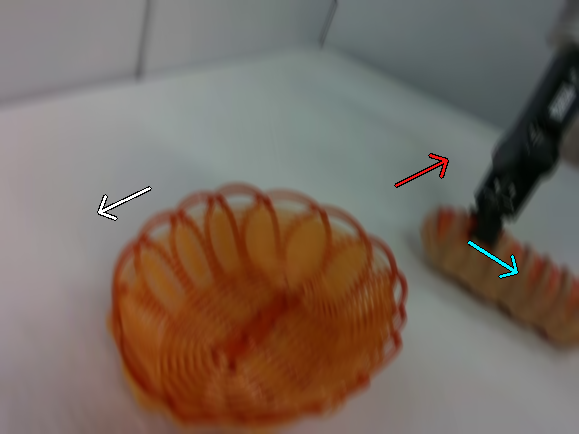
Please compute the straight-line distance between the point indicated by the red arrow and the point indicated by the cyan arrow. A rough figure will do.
about 10 inches
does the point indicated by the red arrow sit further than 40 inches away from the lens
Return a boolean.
false
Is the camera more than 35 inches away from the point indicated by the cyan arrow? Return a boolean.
false
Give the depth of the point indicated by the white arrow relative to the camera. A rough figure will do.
about 14 inches
